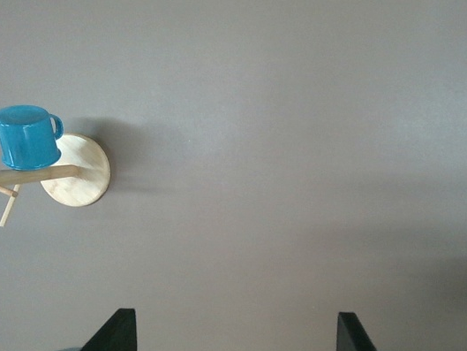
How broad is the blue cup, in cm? 8.8 centimetres
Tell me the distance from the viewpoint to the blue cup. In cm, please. 46.0 centimetres
